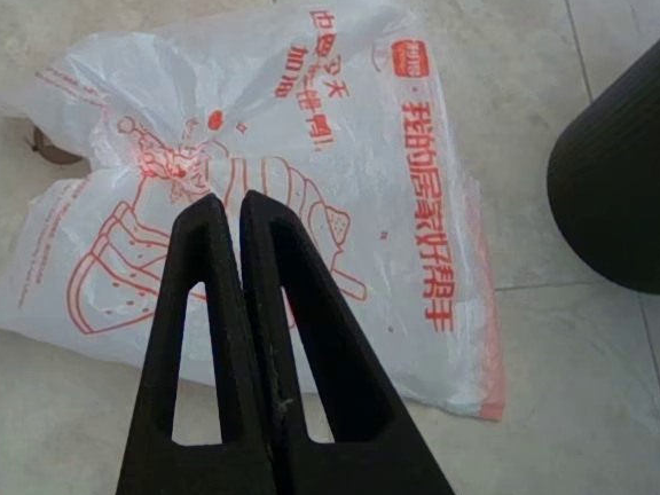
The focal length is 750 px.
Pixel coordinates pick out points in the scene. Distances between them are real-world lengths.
Prompt: How far from pixel column 175, row 159 is pixel column 524, row 164? Tell me briefly.
Response: That's roughly 38.1 cm.

Prompt: Which is closest to the camera between pixel column 175, row 159 and pixel column 486, row 101? Tell me briefly.
Response: Closer: pixel column 175, row 159

Prompt: So how far away from us is pixel column 524, row 164 in this picture? Tell me briefly.
Response: Looks like 80.6 cm.

Prompt: So which is further, pixel column 148, row 249 or pixel column 598, row 299? Tell me briefly.
Response: That's pixel column 598, row 299.

Prompt: What depth does the camera see pixel column 504, row 18 at? Tell me briefly.
Response: About 86.7 cm from the camera.

Prompt: Distance, pixel column 486, row 101 to pixel column 504, row 18? Tell me briefly.
Response: 10.9 cm or so.

Prompt: Distance of pixel column 8, row 210 from the lens? Tell me briefly.
Response: Close to 67.2 cm.

